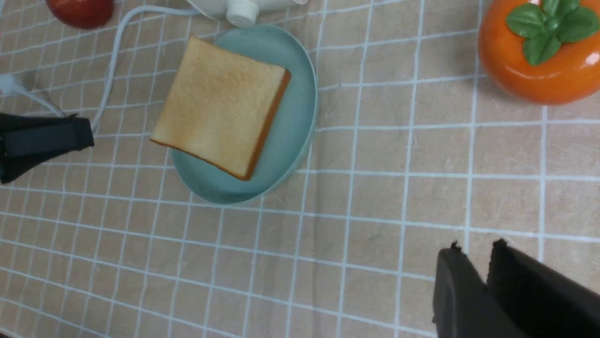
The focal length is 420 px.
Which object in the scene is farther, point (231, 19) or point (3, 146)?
point (231, 19)

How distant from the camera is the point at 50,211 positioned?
612mm

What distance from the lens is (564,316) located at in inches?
3.17

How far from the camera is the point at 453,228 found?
323 millimetres

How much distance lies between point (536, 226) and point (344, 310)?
0.526ft

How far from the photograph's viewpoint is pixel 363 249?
356 millimetres

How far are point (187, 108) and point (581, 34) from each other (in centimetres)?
33.6

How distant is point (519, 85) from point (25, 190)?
0.695 metres

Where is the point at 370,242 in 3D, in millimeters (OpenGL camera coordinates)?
(51, -55, -354)

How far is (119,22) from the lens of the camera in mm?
607

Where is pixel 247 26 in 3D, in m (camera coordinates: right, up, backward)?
(-0.061, 0.149, -0.422)

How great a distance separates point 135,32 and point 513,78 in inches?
19.67

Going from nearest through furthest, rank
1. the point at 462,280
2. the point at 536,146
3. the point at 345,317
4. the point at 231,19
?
the point at 462,280
the point at 536,146
the point at 345,317
the point at 231,19

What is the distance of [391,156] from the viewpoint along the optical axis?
0.359 m

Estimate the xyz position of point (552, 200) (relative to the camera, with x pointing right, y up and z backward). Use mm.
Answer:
(167, -16, -293)

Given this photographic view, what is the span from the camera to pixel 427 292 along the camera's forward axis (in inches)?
12.71

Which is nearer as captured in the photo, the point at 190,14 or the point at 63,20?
the point at 190,14

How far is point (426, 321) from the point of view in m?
0.319

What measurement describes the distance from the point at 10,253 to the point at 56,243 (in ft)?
0.421

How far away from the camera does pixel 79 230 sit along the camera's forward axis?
567 millimetres

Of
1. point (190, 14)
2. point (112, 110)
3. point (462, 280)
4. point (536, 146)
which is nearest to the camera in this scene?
point (462, 280)

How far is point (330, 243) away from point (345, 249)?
0.015 meters

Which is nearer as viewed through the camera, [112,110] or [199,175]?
[199,175]
